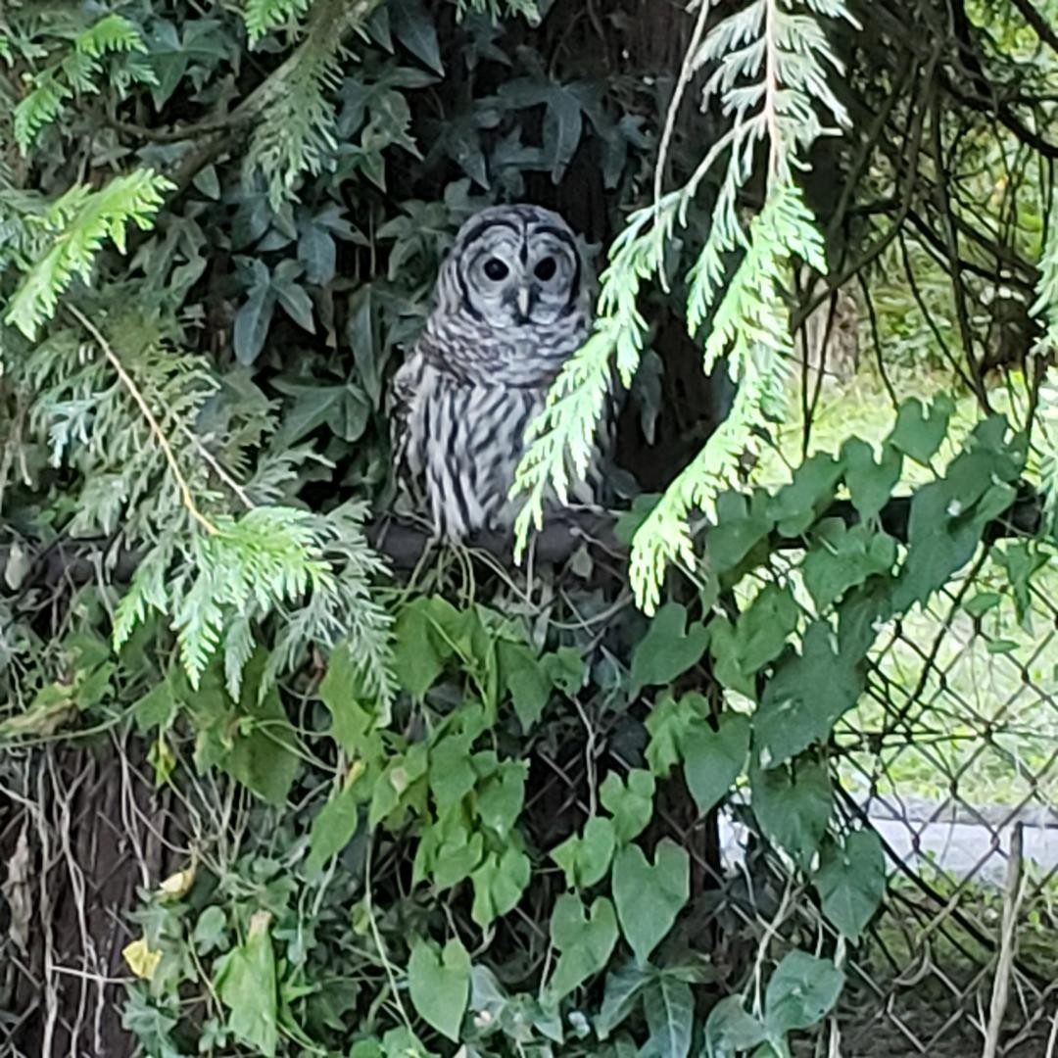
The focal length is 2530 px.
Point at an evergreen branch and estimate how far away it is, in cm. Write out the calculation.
Pixel: (146, 414)
Edges: (72, 305), (212, 533)
Size in the image = sqrt((212 - 72)^2 + (533 - 305)^2) = 268 px
True size ≈ 27.7 cm
Depth = focal length * true size / size in the image = 2530 * 27.7 / 268 = 261.5 cm
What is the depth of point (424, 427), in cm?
303.5
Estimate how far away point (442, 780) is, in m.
2.865
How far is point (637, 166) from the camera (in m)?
3.184
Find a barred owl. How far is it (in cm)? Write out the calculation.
Pixel: (488, 364)
Edges: (440, 536), (532, 206)
Size in the image = sqrt((532 - 440)^2 + (536 - 206)^2) = 343 px
True size ≈ 40.9 cm
Depth = focal length * true size / size in the image = 2530 * 40.9 / 343 = 301.7 cm
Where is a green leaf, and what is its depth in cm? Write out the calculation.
Pixel: (952, 519)
Edges: (895, 608), (996, 452)
Size in the image = sqrt((996 - 895)^2 + (608 - 452)^2) = 186 px
True size ≈ 19.4 cm
Depth = focal length * true size / size in the image = 2530 * 19.4 / 186 = 263.9 cm
